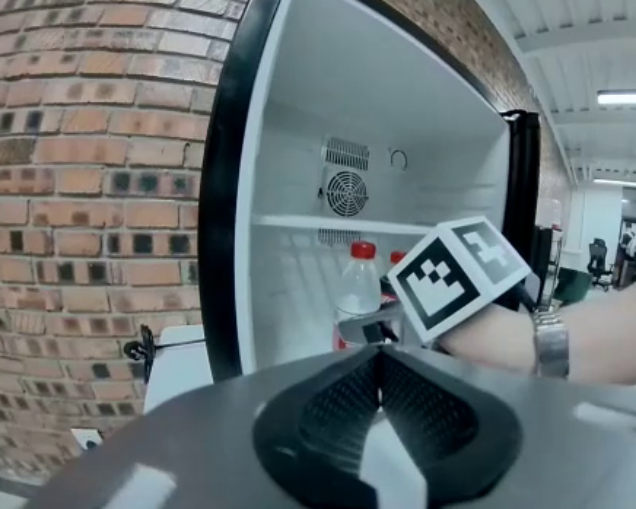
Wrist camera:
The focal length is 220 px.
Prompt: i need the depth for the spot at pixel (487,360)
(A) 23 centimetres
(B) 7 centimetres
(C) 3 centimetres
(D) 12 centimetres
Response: D

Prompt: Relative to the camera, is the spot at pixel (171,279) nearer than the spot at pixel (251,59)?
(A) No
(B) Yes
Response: A

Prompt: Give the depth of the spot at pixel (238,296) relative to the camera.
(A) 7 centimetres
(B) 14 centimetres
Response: B

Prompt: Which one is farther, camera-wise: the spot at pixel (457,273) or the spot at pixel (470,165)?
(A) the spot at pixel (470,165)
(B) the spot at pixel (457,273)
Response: A

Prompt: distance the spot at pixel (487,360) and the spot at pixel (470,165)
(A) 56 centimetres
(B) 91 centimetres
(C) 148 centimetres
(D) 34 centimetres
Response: D

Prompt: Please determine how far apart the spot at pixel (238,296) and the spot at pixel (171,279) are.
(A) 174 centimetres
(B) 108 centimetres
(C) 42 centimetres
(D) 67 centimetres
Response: C

